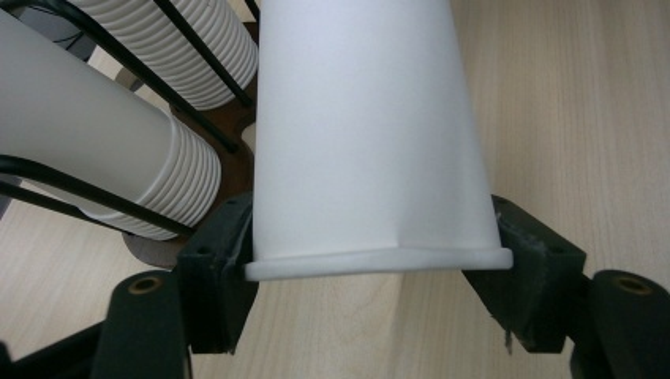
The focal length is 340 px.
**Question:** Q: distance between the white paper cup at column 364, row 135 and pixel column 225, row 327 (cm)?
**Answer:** 4.8 centimetres

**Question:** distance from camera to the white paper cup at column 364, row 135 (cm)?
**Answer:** 7.0 centimetres

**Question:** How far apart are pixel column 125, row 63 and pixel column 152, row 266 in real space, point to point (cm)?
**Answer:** 12.4 centimetres

